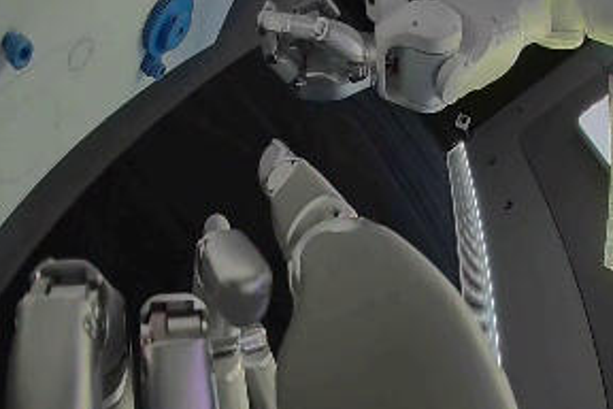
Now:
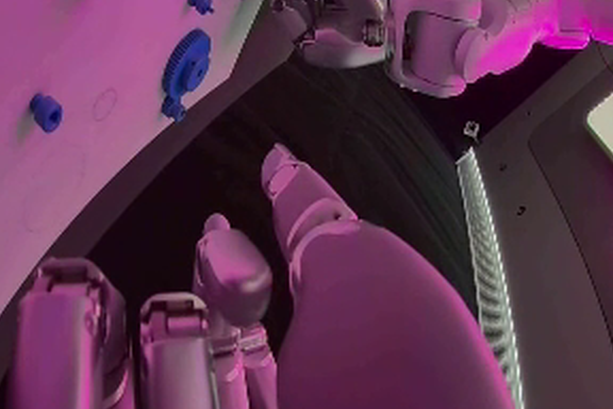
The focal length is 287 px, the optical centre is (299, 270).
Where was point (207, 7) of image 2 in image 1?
out of view
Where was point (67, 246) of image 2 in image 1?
[41, 201]
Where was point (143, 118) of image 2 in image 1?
[121, 73]
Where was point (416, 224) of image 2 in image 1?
[402, 211]
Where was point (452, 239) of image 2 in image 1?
[438, 229]
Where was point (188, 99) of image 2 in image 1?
[169, 58]
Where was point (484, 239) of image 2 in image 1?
[470, 233]
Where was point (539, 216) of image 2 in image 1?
[526, 212]
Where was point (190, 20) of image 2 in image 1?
out of view
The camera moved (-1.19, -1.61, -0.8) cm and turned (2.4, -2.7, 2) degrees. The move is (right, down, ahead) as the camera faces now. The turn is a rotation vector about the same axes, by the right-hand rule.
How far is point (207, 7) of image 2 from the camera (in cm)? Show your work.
Same point in image 1: out of view, so can't triangulate
Depth by eye ≈ 18.8 cm
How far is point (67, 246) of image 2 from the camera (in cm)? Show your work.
Same point in image 1: (41, 201)
Lens distortion: too large to triangulate
Depth by eye ≈ 23.1 cm
